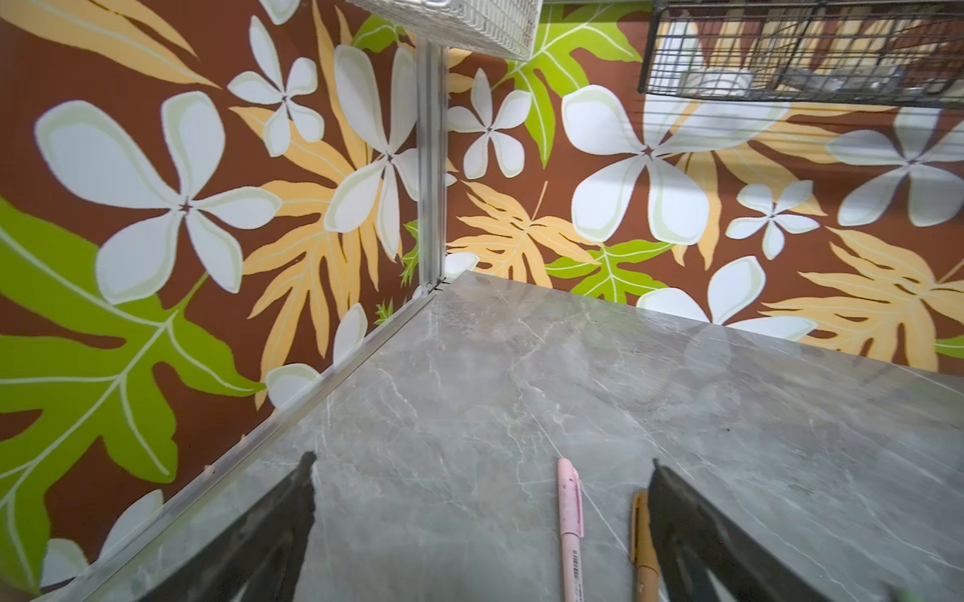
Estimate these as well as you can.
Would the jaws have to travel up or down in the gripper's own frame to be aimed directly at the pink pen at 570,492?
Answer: down
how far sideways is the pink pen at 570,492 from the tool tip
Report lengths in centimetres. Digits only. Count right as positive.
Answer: 7.0
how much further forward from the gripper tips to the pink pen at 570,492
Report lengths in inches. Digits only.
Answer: 4.1
